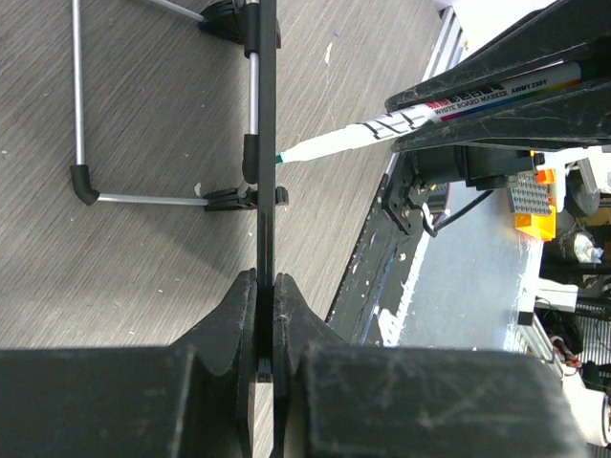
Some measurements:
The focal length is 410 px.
Question: How far does the hand have to reach forward to get level with the marker (mm)? Answer in a sentence.
Answer: To be level with the marker, the gripper must still advance 56 millimeters.

Question: Test item: indicate whether the marker is located left or right of the gripper. Answer in a sentence.
Answer: To reach the marker, the hand has to go right.

